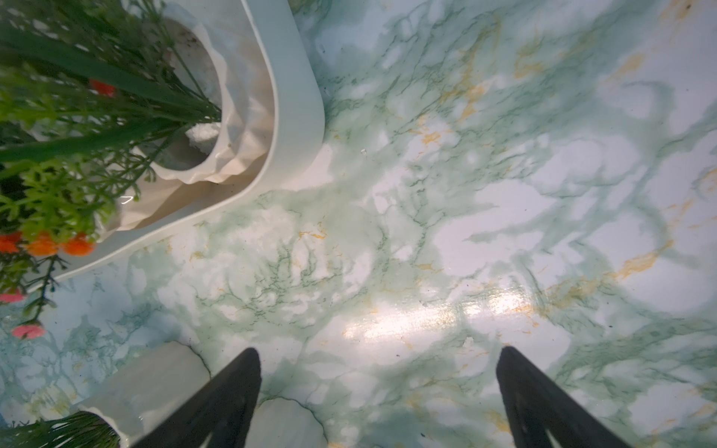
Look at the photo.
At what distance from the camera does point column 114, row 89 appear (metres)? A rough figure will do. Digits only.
0.10
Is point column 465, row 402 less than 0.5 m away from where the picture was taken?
yes
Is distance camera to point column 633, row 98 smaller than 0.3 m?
yes
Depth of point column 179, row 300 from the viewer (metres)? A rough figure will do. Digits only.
0.27
